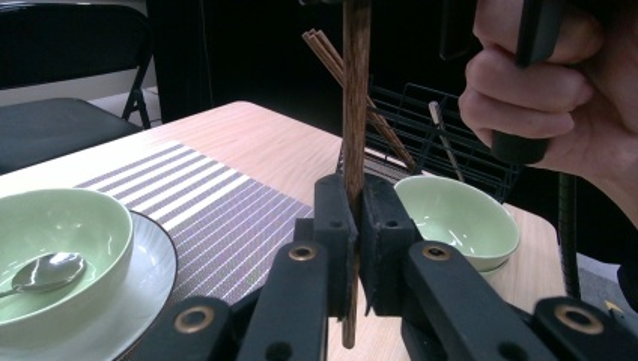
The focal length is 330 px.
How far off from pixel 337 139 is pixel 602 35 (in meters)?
0.47

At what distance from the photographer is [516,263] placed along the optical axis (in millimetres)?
397

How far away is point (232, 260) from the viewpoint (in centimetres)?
32.3

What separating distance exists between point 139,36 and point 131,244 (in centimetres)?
82.0

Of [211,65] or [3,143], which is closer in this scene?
[3,143]

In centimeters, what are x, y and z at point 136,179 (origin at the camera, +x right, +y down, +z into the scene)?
(-22.6, -0.1, 40.1)

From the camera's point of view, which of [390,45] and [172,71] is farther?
[172,71]

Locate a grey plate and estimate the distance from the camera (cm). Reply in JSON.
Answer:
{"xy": [151, 263], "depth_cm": 28.5}

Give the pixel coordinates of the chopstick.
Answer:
[355, 113]

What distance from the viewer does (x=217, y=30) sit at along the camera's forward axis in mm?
1386

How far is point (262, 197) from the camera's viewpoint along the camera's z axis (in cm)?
41.6

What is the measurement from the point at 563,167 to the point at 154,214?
1.195ft

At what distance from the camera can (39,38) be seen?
25.28 inches

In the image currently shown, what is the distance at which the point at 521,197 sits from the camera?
3.987ft

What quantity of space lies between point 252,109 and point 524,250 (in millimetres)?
517

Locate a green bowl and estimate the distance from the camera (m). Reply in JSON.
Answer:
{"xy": [51, 232], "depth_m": 0.265}

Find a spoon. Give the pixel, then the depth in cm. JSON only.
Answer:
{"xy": [45, 273], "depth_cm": 24.0}

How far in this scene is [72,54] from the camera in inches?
28.68

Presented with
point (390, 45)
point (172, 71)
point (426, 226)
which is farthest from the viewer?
point (172, 71)

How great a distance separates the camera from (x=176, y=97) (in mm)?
1484

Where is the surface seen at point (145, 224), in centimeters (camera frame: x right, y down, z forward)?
(-16.3, 4.2, 30.4)
